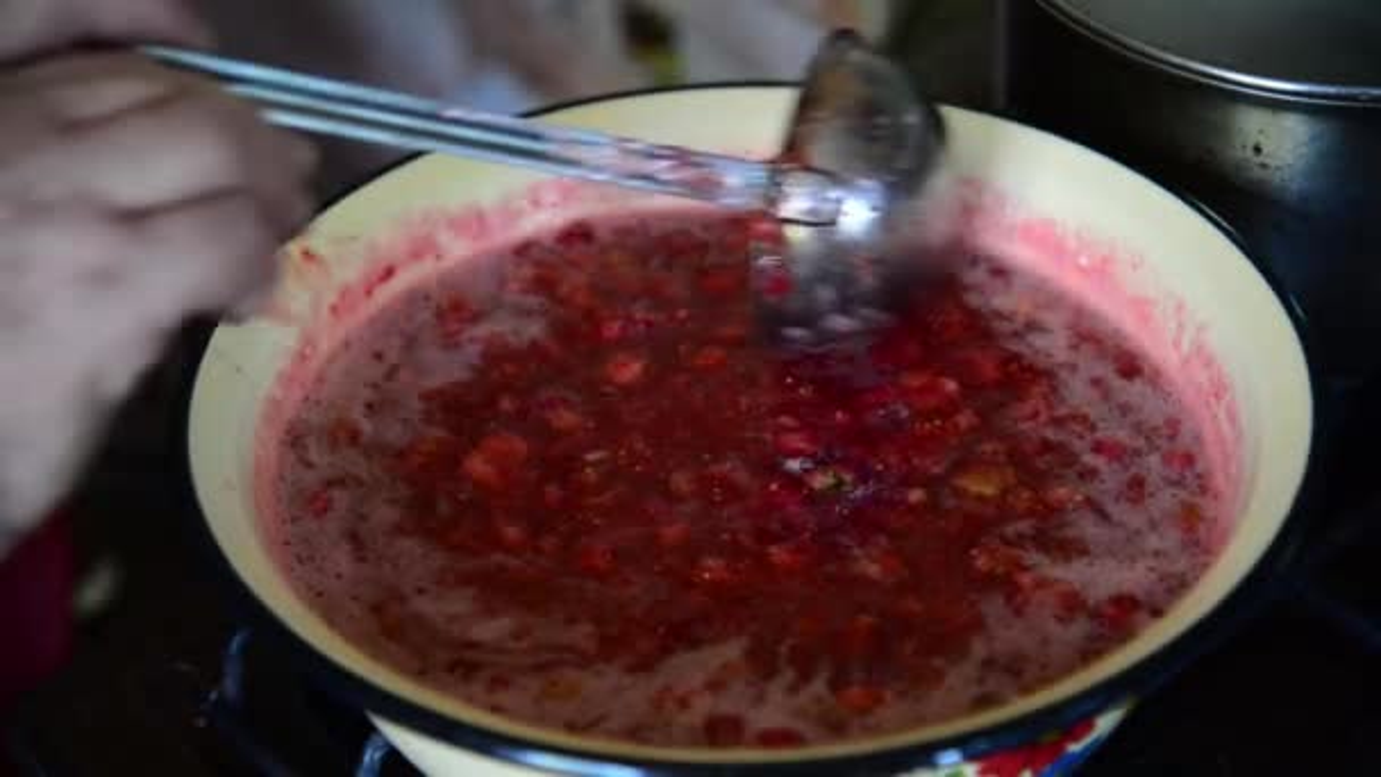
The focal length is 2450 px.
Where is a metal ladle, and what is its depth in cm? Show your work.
Location: (805, 182)
Endpoints: (151, 53), (914, 196)
Apparent size = √((914 − 151)² + (196 − 53)²) = 776 px
True size ≈ 25.0 cm
Depth = focal length × true size ÷ apparent size = 2450 × 25.0 ÷ 776 = 78.9 cm
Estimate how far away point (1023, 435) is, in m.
0.787
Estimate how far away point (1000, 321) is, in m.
0.843
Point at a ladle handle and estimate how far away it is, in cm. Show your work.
Location: (512, 141)
Endpoints: (151, 53), (832, 203)
Apparent size = √((832 − 151)² + (203 − 53)²) = 697 px
True size ≈ 20.9 cm
Depth = focal length × true size ÷ apparent size = 2450 × 20.9 ÷ 697 = 73.5 cm
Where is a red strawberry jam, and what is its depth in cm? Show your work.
Location: (737, 496)
Endpoints: (273, 482), (1214, 510)
Apparent size = √((1214 − 273)² + (510 − 482)²) = 941 px
True size ≈ 29.6 cm
Depth = focal length × true size ÷ apparent size = 2450 × 29.6 ÷ 941 = 77.1 cm
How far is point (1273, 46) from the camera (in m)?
0.808
